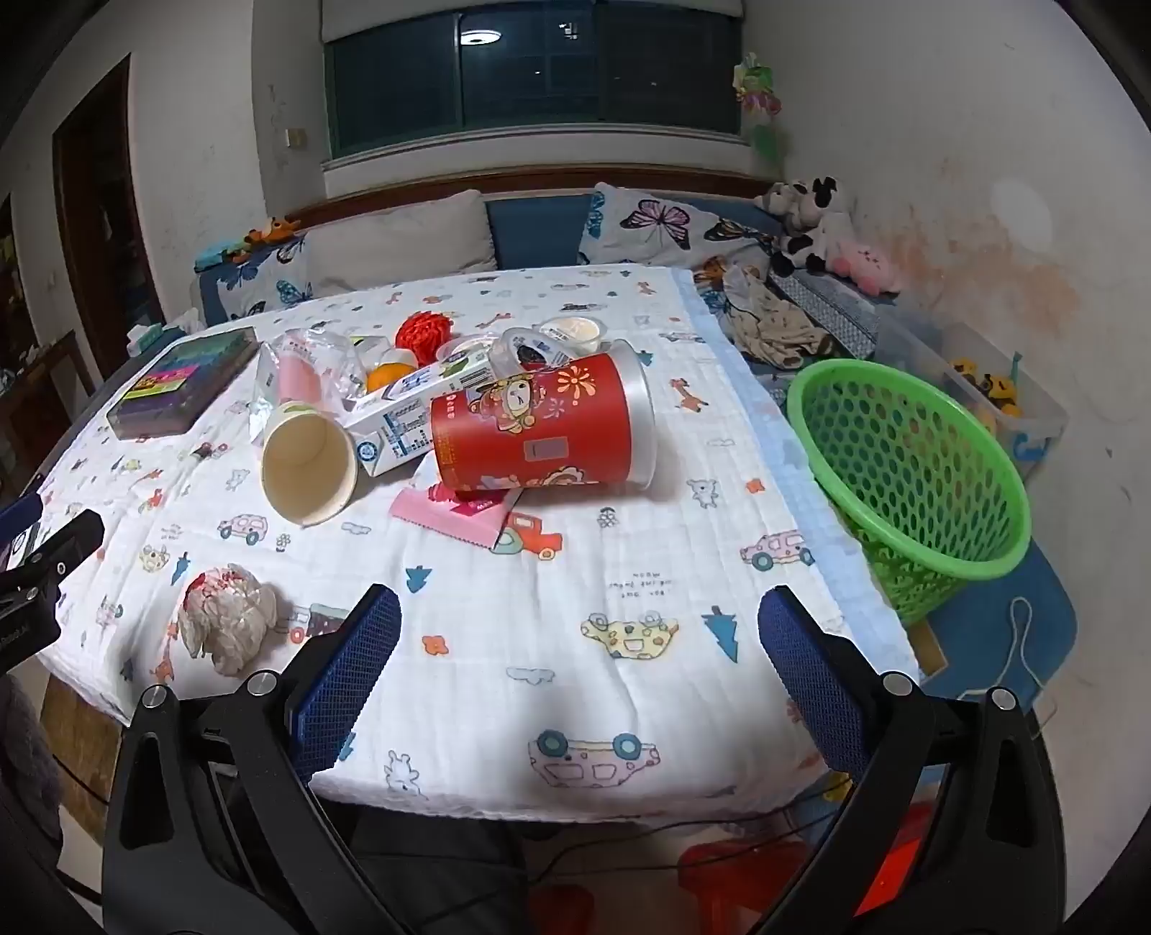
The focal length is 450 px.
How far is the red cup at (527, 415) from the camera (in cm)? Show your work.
Actual size ≈ 11.9 cm
Endpoints: (431, 419), (652, 412)
Size in pixels = √((652 − 431)² + (419 − 412)²) = 221 px
Distance from the camera = focal length × actual size / size in pixels = 450 × 11.9 / 221 = 24.2 cm
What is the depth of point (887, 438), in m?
0.42
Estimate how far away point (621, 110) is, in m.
1.64
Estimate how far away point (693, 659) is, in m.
0.20
